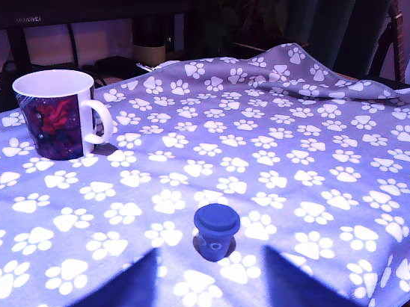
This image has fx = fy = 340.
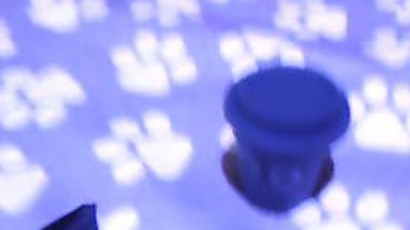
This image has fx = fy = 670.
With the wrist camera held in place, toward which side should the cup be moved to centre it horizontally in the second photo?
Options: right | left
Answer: left
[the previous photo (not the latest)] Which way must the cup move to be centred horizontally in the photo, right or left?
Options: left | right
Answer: right
